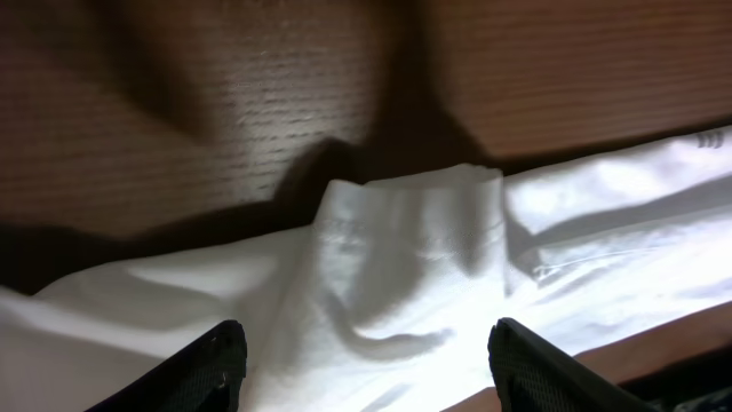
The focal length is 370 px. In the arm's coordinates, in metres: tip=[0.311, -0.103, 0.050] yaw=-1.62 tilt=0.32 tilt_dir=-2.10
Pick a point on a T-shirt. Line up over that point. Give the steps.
T-shirt: pixel (413, 252)
Where the gripper would land: (334, 245)
Offset right in the image ≈ 0.026 m
Offset up in the image ≈ -0.006 m
Image right, in the arm's axes = (cos(yaw), sin(yaw)) = (cos(-1.62), sin(-1.62)) = (-0.049, -0.999)
Image up, in the arm's axes = (-sin(yaw), cos(yaw)) = (0.999, -0.049)
Move = offset right × image right + offset up × image up = 0.026 × (-0.049, -0.999) + (-0.006) × (0.999, -0.049) = (-0.007, -0.026) m
Goal = tip + move = (0.311, -0.103) + (-0.007, -0.026) = (0.304, -0.129) m
Length of the move = √((-0.007)² + (-0.026)²) = 0.027 m
Already lined up (within 0.02 m)? 0.027 ≥ 0.02, so no
